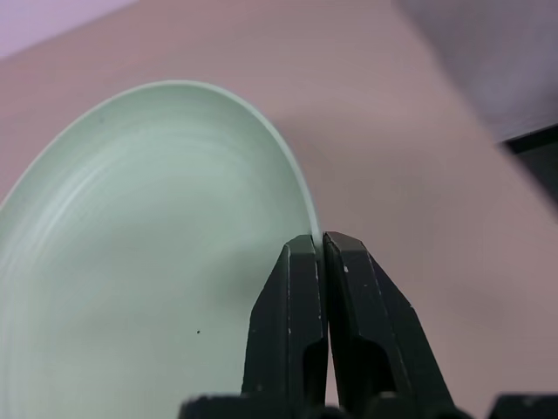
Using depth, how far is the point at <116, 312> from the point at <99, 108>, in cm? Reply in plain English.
Measured point to point, the point at <116, 312> and the point at <99, 108> are 10.0 cm apart.

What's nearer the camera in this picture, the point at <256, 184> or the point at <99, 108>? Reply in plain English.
The nearer to the camera, of the point at <256, 184> and the point at <99, 108>, is the point at <256, 184>.

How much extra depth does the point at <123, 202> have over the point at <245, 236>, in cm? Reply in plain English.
With the point at <245, 236> set to zero depth, the point at <123, 202> sits at 4.1 cm.

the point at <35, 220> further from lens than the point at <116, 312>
yep

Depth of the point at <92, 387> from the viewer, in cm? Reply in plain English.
Relative to the camera, the point at <92, 387> sits at a depth of 14.3 cm.

